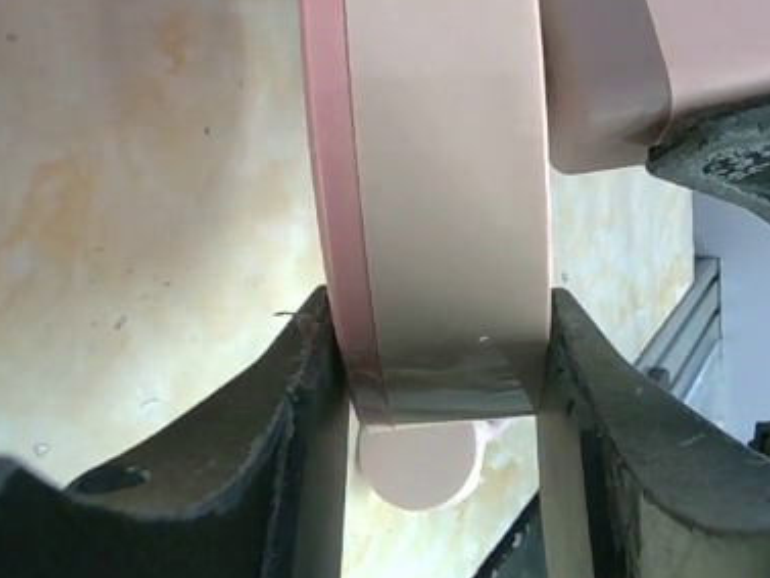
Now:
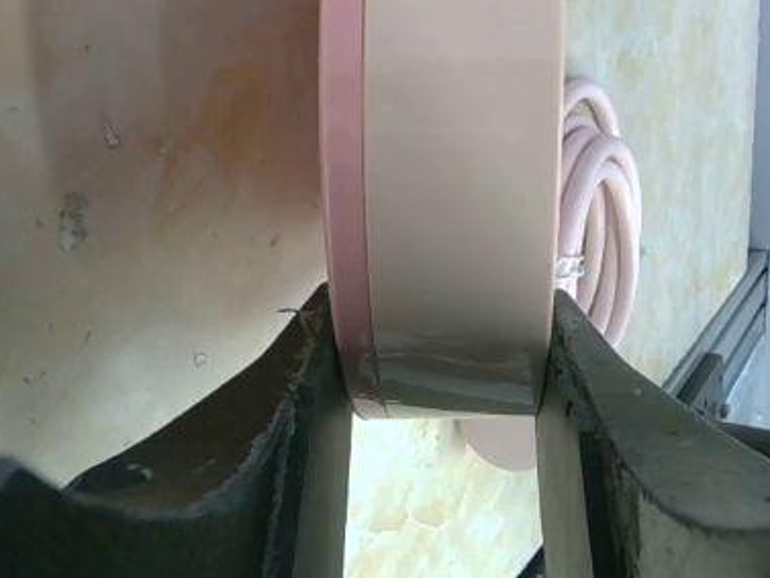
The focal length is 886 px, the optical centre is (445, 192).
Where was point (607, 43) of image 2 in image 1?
hidden
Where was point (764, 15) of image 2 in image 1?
hidden
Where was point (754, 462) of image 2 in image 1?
on the gripper
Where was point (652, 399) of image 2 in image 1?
on the gripper
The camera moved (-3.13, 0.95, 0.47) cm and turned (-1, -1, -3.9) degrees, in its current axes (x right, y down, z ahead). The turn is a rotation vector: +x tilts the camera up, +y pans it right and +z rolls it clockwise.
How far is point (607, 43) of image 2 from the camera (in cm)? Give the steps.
Match in image 1: hidden, so can't triangulate
Depth by eye ≈ 35.1 cm
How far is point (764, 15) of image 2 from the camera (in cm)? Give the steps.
Match in image 1: hidden, so can't triangulate
Depth by eye ≈ 70.2 cm
